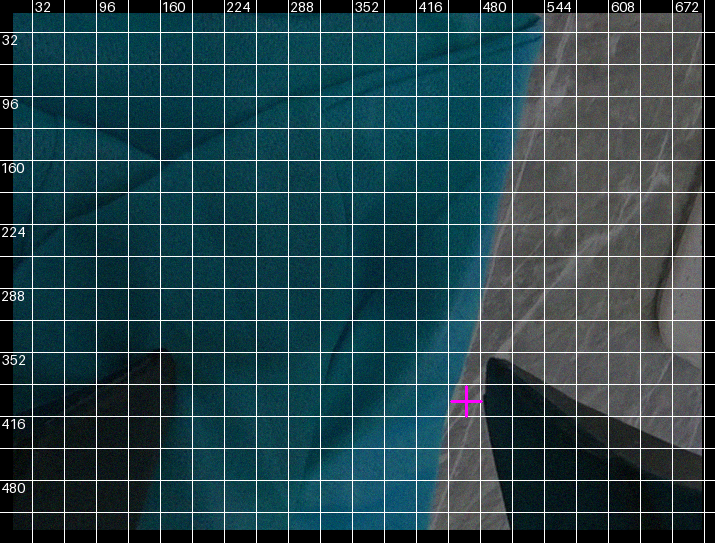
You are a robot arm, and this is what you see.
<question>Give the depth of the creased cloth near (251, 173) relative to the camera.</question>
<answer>14.3cm</answer>
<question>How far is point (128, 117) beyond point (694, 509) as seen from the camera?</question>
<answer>6.8cm</answer>
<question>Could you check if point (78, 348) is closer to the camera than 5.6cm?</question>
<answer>No</answer>
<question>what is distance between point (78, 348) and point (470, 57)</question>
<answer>14.1cm</answer>
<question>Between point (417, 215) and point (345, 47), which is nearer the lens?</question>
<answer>Point (345, 47)</answer>
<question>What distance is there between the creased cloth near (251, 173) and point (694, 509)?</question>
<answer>11.8cm</answer>
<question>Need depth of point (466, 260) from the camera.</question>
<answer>18.2cm</answer>
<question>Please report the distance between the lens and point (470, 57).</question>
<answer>17.6cm</answer>
